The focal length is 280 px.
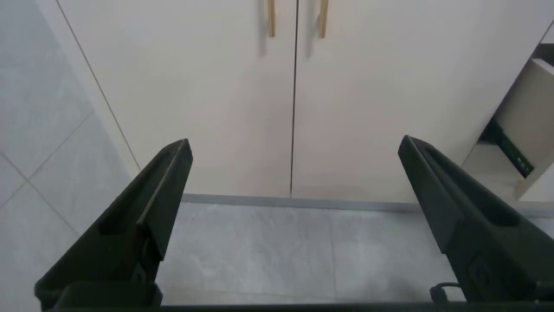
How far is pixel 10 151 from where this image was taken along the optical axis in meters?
0.417

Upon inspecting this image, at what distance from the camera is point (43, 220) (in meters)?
0.481

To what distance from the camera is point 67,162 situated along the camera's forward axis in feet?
1.754

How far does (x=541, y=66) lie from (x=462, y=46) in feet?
0.490

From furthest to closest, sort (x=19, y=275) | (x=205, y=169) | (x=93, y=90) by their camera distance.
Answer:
(x=205, y=169) → (x=93, y=90) → (x=19, y=275)

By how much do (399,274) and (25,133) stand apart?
0.916 meters

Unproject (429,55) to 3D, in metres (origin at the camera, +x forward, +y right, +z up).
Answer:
(0.507, 0.276, 0.188)

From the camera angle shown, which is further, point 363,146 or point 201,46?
point 363,146

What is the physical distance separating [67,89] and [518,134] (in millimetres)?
886

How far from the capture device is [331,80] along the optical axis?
0.550 metres

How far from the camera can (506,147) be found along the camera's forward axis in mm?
594

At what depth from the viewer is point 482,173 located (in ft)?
2.374

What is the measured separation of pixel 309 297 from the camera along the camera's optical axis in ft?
2.477

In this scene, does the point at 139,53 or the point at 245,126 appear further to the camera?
the point at 245,126

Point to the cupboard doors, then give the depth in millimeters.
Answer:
[294,87], 566 millimeters

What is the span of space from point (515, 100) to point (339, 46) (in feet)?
1.241

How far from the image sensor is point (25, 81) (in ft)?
1.440

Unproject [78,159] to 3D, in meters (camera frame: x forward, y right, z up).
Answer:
(0.563, -0.406, -0.001)
